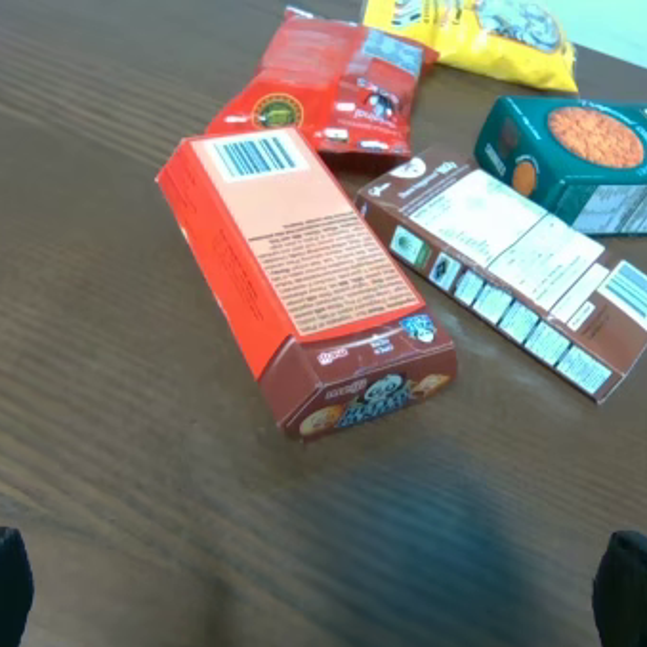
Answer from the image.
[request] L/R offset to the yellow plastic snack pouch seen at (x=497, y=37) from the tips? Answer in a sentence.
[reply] Seen from the wrist camera, the yellow plastic snack pouch seen at (x=497, y=37) is offset from the fingertips by 132 mm to the right.
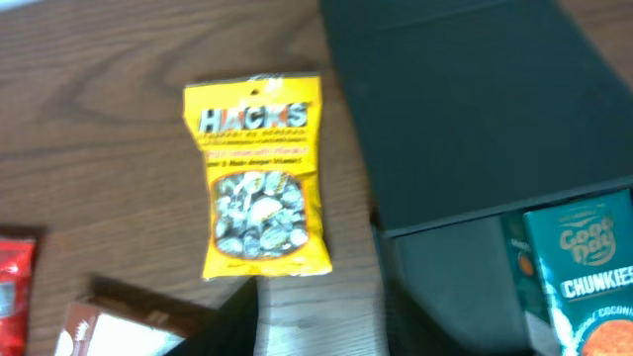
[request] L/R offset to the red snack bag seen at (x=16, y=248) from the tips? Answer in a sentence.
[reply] Seen from the wrist camera, the red snack bag seen at (x=16, y=248) is offset from the fingertips by 257 mm to the left.
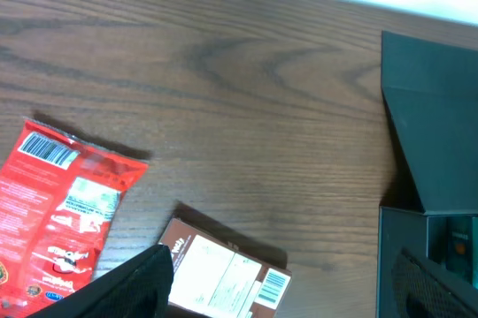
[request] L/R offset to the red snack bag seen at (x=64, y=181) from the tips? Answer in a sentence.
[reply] Seen from the wrist camera, the red snack bag seen at (x=64, y=181) is offset from the fingertips by 192 mm to the left.
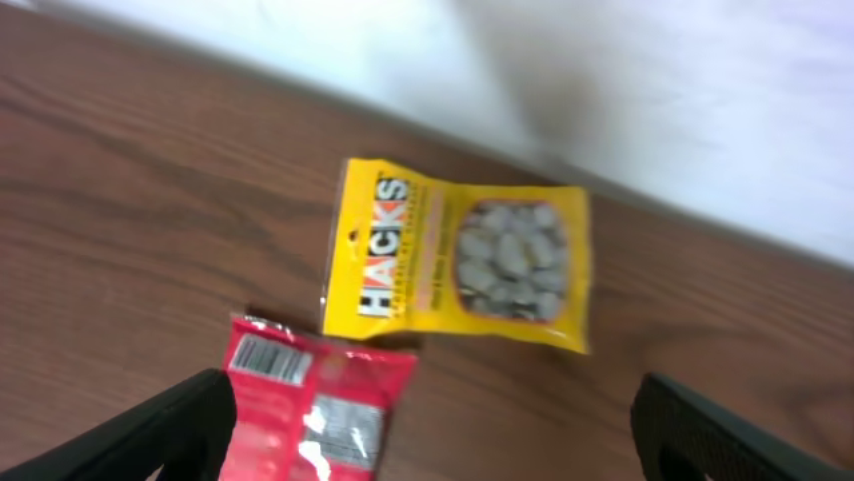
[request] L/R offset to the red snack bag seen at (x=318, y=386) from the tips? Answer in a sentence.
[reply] Seen from the wrist camera, the red snack bag seen at (x=318, y=386) is offset from the fingertips by 62 mm to the left.
